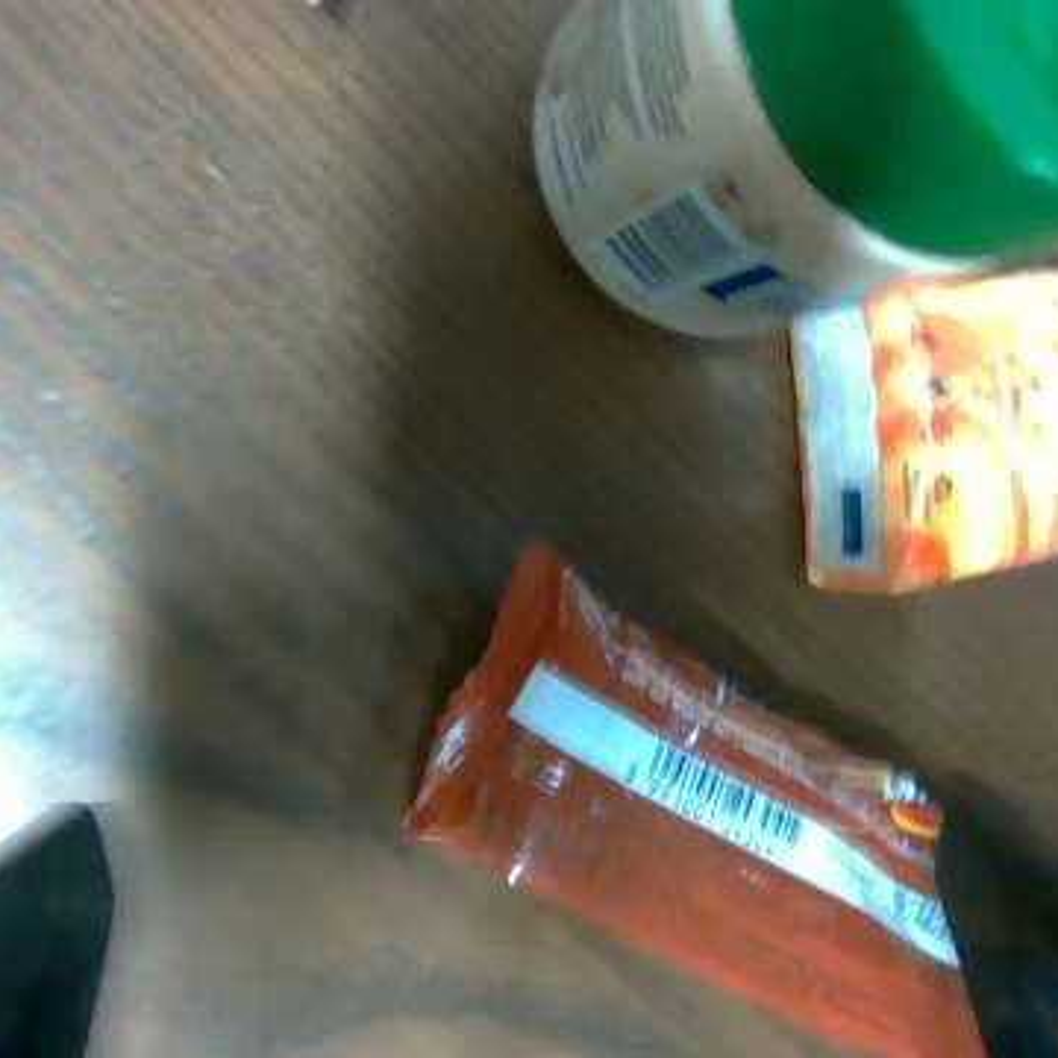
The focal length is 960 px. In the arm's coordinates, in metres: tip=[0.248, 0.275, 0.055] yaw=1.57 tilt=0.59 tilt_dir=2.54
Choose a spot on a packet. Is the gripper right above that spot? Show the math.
Packet: at (991, 386)
Going straight down, the gripper lands at: (363, 756)
Error right in the picture ≈ 0.098 m
Error up in the picture ≈ 0.062 m
Picture right, in the arm's axes = (cos(yaw), sin(yaw)) = (cos(1.57), sin(1.57)) = (0.001, 1.000)
Picture up, in the arm's axes = (-sin(yaw), cos(yaw)) = (-1.000, 0.001)
Move = error right × picture right + error up × picture up = 0.098 × (0.001, 1.000) + 0.062 × (-1.000, 0.001) = (-0.062, 0.098) m
Target = tip + move = (0.248, 0.275) + (-0.062, 0.098) = (0.186, 0.373) m
Length of the move = √((-0.062)² + 0.098²) = 0.116 m
Lined up (within 0.02 m)? 0.116 ≥ 0.02, so no
